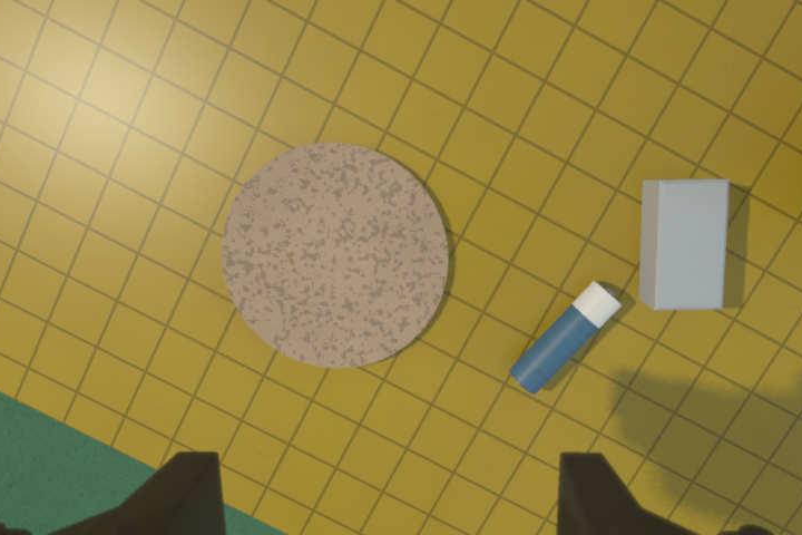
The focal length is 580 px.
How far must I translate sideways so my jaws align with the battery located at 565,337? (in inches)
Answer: 2 in right.
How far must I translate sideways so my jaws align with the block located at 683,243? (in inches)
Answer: 4 in right.
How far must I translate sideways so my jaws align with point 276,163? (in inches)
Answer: 2 in left.
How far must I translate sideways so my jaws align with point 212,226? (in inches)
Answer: 3 in left.
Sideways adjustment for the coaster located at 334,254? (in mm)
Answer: 35 mm left.
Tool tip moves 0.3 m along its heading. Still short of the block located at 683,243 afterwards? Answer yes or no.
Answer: No.
